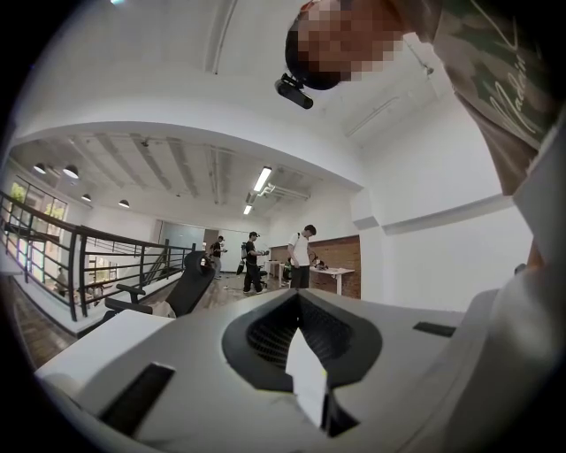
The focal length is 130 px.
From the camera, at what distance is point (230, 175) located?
11.589 ft

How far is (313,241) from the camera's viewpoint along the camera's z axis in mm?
3156

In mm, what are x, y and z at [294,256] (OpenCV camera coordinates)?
(119, 526, 2143)

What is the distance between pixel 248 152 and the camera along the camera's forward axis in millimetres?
1275

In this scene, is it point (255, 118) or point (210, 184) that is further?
point (210, 184)

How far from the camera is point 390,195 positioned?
157.0 centimetres

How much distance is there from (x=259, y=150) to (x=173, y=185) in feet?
16.711

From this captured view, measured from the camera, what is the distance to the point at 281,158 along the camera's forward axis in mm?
1364

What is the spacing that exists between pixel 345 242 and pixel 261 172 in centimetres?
217.9

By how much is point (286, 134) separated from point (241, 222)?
4.511 metres

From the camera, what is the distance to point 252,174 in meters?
3.475

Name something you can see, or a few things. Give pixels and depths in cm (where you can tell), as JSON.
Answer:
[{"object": "black chair", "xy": [188, 287], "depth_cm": 70.3}, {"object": "dark railing", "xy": [80, 264]}, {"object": "brick wall", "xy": [343, 255], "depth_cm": 235.2}]

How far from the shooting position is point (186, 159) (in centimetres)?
295.0

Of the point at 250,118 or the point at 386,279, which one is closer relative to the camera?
the point at 250,118

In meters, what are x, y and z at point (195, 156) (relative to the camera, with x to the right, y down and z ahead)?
(-2.418, -1.774, 2.856)

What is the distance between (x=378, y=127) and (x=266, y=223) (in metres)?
4.993

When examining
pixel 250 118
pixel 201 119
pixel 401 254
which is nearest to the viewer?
pixel 201 119

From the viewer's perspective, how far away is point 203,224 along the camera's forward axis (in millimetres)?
4738
